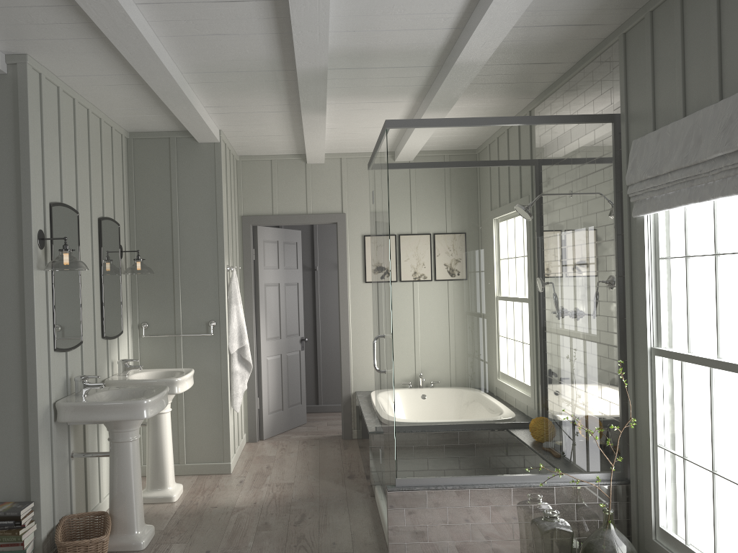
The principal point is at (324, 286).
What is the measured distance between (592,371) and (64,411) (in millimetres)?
2865

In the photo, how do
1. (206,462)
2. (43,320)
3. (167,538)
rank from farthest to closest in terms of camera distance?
(206,462) > (167,538) > (43,320)

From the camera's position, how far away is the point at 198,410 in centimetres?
516

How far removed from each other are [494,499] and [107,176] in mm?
3375

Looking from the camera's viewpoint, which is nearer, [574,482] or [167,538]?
[574,482]

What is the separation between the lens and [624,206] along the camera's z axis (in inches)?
127

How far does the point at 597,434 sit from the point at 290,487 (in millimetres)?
2342

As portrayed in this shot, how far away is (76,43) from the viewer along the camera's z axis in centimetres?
324

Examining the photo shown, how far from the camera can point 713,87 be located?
8.14 ft

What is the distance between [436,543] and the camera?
327 cm

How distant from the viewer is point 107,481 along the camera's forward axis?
444cm

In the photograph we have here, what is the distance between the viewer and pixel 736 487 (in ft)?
8.03

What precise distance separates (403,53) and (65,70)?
192 cm

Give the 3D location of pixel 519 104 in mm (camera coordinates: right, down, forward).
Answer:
(1413, -1323, 4615)

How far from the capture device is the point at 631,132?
3.16 meters

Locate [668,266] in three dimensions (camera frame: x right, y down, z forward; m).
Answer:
(1.59, -0.09, 2.94)

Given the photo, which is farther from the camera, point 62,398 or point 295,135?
point 295,135

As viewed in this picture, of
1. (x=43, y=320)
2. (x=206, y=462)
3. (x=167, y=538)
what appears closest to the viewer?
(x=43, y=320)

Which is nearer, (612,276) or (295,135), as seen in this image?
(612,276)

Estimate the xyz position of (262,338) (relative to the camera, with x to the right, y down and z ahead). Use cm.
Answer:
(-61, 51, 625)

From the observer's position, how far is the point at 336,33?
321 cm

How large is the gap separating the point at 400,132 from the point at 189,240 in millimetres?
2408

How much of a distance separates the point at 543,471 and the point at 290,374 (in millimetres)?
3670
